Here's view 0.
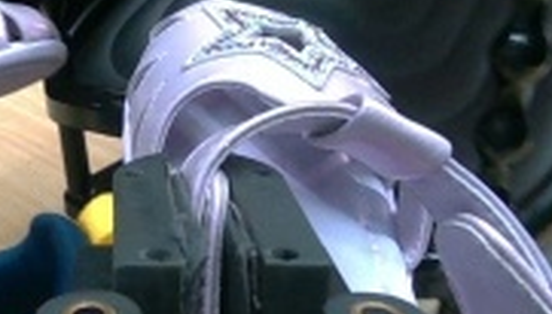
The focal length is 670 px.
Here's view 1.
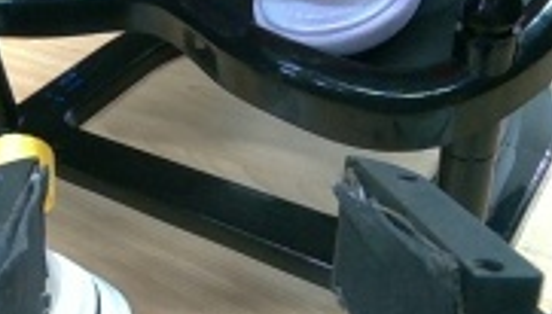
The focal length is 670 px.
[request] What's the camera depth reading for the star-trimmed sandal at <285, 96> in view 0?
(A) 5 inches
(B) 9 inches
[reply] A
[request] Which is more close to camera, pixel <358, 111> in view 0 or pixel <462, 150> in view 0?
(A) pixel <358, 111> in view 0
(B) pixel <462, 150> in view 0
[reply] A
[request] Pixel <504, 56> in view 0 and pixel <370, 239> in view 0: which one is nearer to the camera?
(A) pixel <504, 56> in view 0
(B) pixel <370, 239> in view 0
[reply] B
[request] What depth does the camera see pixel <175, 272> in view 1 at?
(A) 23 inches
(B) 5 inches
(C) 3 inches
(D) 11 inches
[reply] D
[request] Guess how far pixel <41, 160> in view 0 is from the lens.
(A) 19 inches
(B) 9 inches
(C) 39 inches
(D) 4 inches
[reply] A
